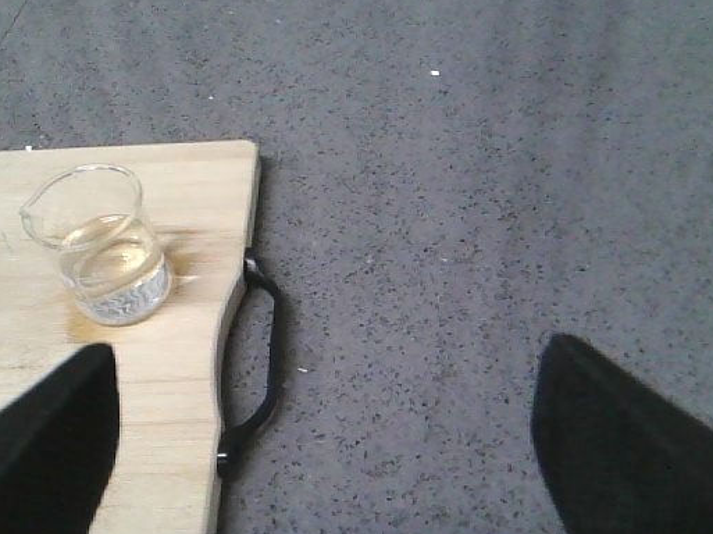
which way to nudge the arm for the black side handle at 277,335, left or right left
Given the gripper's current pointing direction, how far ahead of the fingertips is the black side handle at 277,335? 7.0 inches
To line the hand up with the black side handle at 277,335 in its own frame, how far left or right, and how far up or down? 1.0 inches to the left, 3.9 inches down
